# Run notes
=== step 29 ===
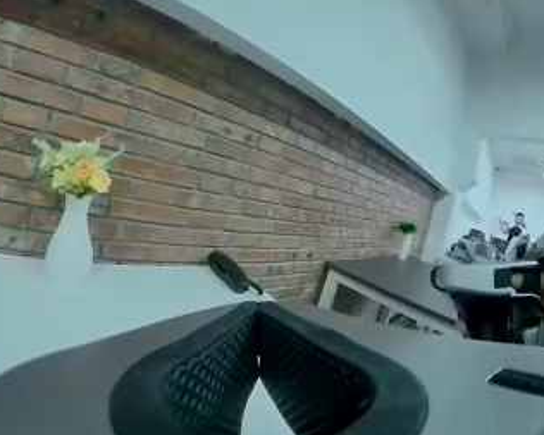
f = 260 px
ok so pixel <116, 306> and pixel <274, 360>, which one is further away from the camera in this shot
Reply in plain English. In this photo, of pixel <116, 306> and pixel <274, 360>, the more distant one is pixel <116, 306>.
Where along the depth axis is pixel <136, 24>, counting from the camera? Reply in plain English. From the lens, pixel <136, 24> is about 48.3cm away.
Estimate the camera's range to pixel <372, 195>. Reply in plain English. Pixel <372, 195> has a depth from the camera of 146.3cm.
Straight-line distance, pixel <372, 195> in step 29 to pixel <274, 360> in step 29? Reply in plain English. The actual distance between pixel <372, 195> in step 29 and pixel <274, 360> in step 29 is close to 149.0cm.
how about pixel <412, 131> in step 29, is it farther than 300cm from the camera no
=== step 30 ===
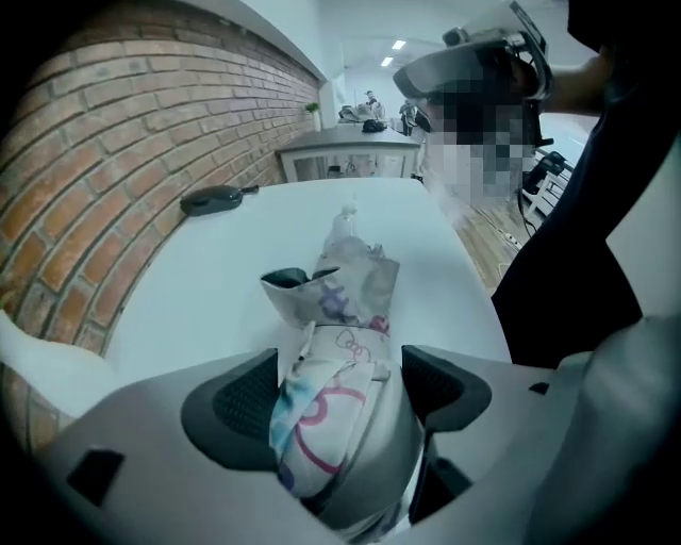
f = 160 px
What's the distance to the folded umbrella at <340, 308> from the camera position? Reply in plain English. The z-distance from the camera to the folded umbrella at <340, 308> is 7.5cm.
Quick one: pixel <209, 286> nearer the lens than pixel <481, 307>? no
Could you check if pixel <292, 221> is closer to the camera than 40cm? yes
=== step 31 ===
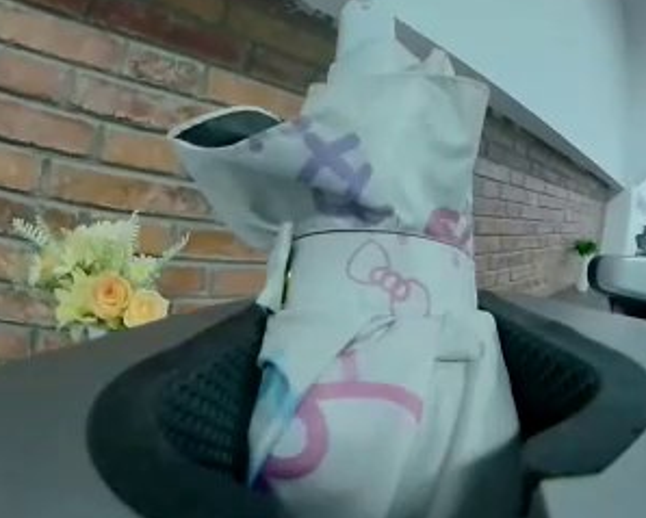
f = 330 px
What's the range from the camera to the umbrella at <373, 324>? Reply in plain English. The z-distance from the camera to the umbrella at <373, 324> is 7.7cm.
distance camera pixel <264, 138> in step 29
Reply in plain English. From the lens, pixel <264, 138> in step 29 is about 84.7cm away.
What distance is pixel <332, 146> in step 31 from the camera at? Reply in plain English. Along the camera's viewing axis, pixel <332, 146> in step 31 is 7.7cm out.
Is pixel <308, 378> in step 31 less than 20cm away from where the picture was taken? yes
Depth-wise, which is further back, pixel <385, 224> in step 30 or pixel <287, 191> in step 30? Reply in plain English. Between pixel <385, 224> in step 30 and pixel <287, 191> in step 30, the object deeper in the scene is pixel <287, 191> in step 30.
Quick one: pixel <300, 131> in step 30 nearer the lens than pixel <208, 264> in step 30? no
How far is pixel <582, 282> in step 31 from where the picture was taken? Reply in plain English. Looking through the camera, pixel <582, 282> in step 31 is about 147.4cm away.
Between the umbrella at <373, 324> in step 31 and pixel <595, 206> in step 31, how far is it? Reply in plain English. The straight-line distance between pixel <595, 206> in step 31 and the umbrella at <373, 324> in step 31 is 245.1cm.
